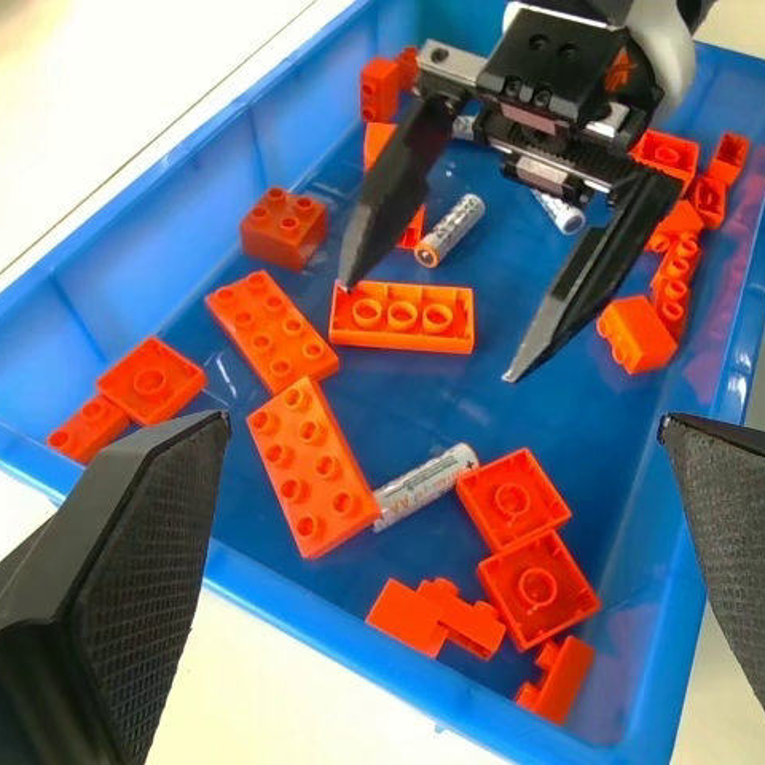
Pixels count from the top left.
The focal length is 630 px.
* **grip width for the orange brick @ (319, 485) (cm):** 2.9
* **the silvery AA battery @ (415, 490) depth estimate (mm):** 223
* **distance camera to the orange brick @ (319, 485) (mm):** 218
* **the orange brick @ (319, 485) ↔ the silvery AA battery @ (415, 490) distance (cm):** 3.4
